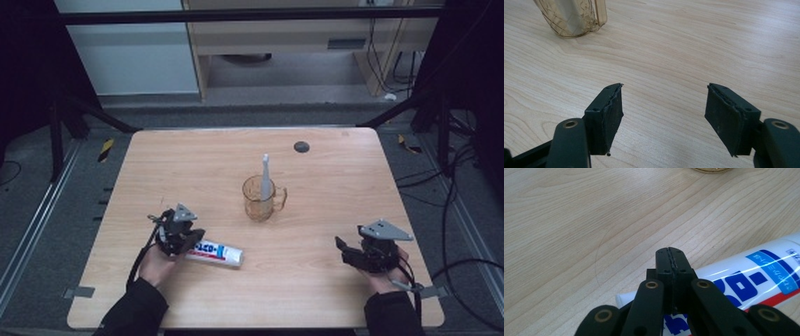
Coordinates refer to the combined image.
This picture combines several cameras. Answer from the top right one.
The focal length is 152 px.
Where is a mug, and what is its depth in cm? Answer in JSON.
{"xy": [569, 17], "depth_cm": 21.5}
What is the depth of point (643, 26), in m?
0.261
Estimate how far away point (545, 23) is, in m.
0.263
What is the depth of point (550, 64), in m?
0.203
